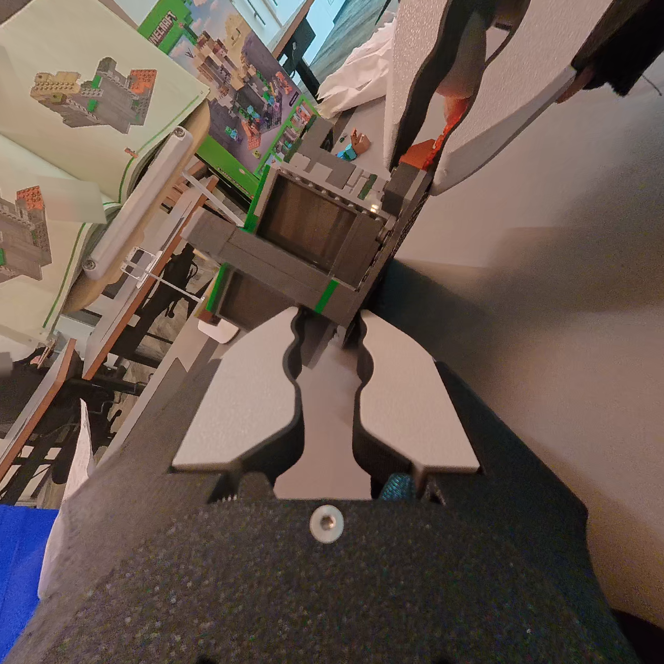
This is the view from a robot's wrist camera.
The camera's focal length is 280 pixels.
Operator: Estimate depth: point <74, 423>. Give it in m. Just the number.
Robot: 1.394
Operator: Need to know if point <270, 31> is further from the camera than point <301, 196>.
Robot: Yep
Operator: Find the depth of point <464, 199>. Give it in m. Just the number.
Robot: 0.229
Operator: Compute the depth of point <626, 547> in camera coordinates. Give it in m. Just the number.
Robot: 0.103
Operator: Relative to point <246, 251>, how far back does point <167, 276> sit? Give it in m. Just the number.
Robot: 1.483
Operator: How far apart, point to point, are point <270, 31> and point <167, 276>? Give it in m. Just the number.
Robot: 4.863
